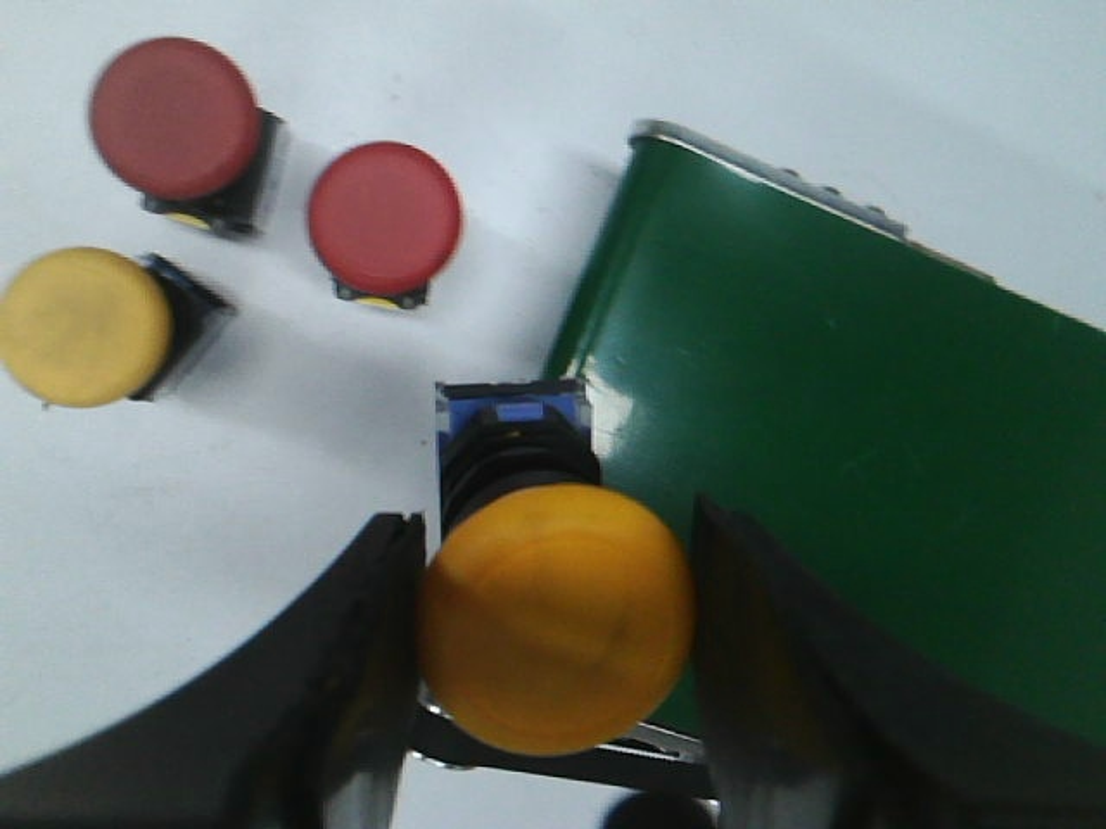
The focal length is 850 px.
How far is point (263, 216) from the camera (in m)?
0.28
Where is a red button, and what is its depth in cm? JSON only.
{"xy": [175, 120], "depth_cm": 20.3}
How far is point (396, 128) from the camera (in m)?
0.28
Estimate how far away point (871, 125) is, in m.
0.31
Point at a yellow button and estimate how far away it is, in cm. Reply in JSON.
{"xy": [87, 320], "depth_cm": 20.0}
